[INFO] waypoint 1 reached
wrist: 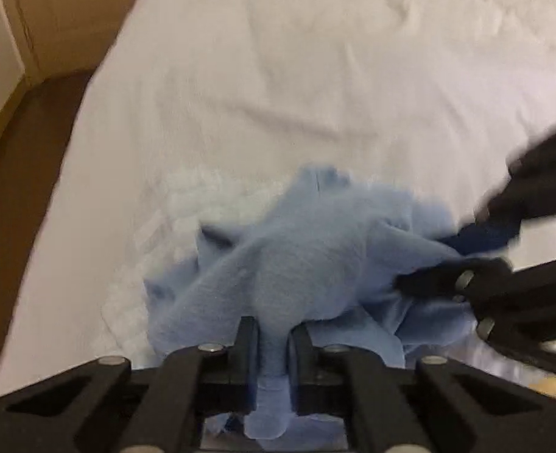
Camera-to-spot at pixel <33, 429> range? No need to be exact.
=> 62 millimetres
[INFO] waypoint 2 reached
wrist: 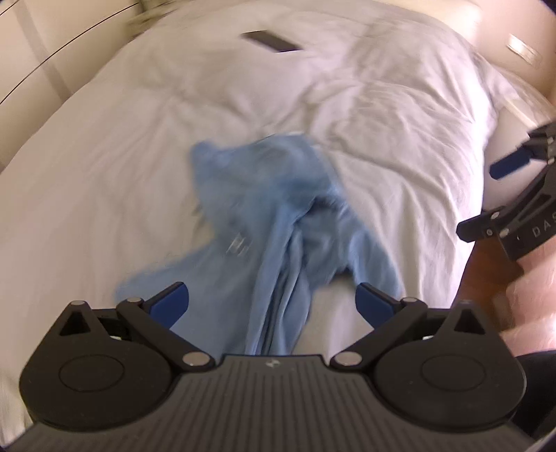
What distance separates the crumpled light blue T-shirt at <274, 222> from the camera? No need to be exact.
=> 332 millimetres
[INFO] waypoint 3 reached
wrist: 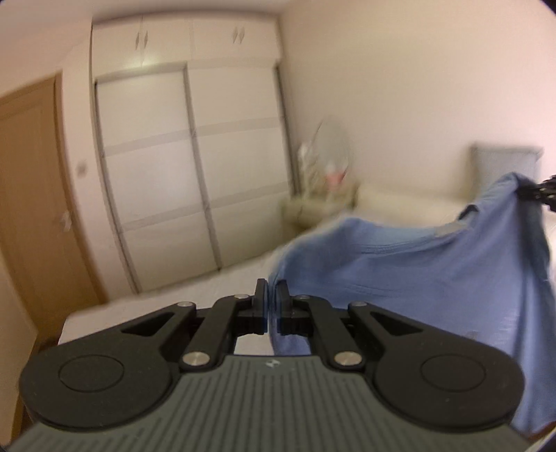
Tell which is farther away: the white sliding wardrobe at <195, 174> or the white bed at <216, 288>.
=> The white sliding wardrobe
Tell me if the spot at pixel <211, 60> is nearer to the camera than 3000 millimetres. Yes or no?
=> Yes
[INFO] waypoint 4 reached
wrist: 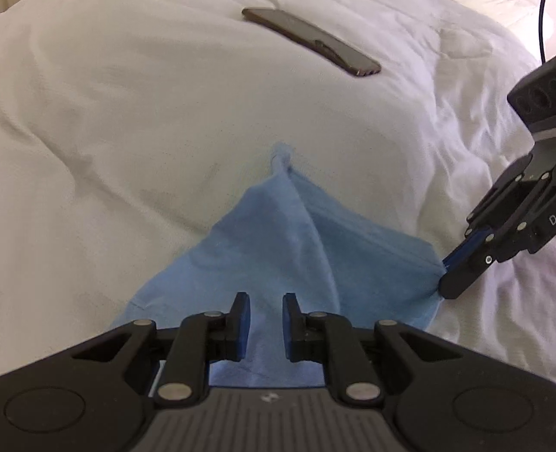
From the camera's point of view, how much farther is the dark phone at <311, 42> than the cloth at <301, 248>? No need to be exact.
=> 100 millimetres
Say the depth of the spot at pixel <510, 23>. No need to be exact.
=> 548 millimetres
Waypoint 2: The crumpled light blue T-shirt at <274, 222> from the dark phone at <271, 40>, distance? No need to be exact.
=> 502 millimetres
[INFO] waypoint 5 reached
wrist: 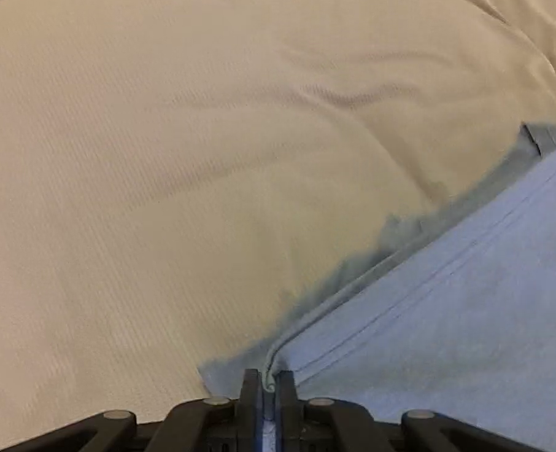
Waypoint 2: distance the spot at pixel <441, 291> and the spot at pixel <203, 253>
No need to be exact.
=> 321 millimetres
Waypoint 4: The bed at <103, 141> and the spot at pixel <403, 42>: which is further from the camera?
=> The spot at pixel <403, 42>
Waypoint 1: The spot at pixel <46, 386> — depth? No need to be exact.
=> 78 millimetres
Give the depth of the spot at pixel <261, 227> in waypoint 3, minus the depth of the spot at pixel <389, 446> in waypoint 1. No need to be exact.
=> 2412 millimetres
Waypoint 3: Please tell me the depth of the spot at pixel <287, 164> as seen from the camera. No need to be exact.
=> 2508 millimetres
